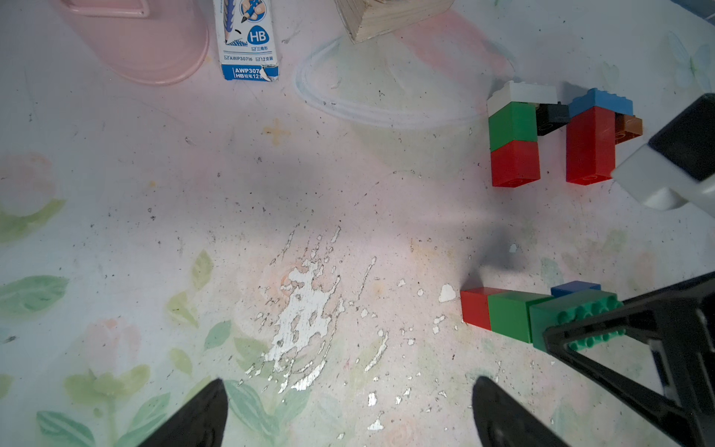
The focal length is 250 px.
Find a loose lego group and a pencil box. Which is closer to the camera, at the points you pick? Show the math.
Loose lego group: at (514, 143), depth ≈ 26.4 cm
Pencil box: at (247, 39), depth ≈ 22.0 cm
Compare the depths: 22.0 < 26.4
Closer to the camera: pencil box
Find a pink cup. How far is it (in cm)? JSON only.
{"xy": [154, 46], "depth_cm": 18.1}
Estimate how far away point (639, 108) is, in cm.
35.8
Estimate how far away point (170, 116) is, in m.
0.21
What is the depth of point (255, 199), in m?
0.23
